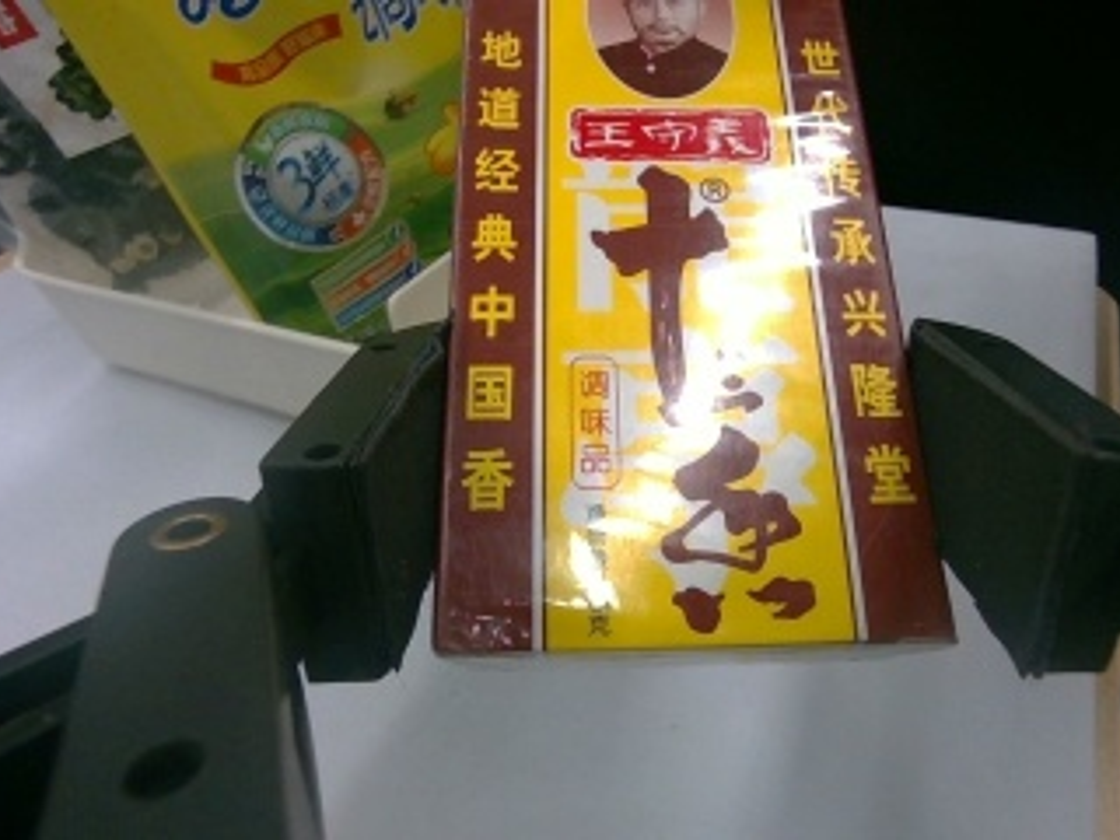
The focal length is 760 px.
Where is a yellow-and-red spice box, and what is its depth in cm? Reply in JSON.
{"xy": [687, 491], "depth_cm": 8.5}
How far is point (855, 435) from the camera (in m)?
0.09
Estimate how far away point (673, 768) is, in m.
0.17
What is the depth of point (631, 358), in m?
0.09
